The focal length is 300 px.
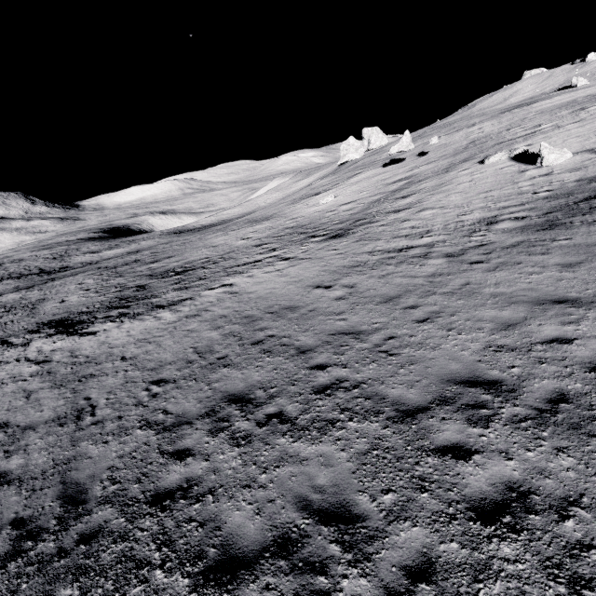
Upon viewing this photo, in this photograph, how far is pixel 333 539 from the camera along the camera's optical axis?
4523 mm

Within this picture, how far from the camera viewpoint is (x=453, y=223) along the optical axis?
17281 mm

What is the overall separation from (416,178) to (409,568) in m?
31.8

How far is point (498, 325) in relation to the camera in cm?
813

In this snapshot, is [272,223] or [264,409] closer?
[264,409]

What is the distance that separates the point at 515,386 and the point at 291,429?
16.0 feet

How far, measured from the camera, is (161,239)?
221ft

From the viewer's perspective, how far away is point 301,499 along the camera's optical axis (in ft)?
17.2

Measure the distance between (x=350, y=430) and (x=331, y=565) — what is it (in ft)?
7.83

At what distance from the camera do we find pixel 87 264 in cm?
5572

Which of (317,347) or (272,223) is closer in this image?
(317,347)

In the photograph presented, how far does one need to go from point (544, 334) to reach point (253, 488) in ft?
24.9

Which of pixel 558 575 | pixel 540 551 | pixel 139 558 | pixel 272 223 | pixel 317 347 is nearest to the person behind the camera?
pixel 558 575

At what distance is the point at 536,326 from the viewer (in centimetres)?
765

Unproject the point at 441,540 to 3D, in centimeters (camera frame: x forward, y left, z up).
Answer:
(415, -200, -338)

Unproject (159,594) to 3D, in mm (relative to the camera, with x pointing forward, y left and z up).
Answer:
(4430, 2056, -4409)

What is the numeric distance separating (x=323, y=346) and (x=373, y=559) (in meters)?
5.88

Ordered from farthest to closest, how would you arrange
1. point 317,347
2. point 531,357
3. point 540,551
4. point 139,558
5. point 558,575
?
point 317,347, point 531,357, point 139,558, point 540,551, point 558,575

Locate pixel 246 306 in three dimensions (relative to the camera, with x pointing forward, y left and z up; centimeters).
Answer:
(1497, 260, -44)

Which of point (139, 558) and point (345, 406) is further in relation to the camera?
point (345, 406)

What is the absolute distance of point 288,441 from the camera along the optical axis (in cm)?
648

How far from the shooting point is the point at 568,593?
3389mm

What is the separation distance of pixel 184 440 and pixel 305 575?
432cm
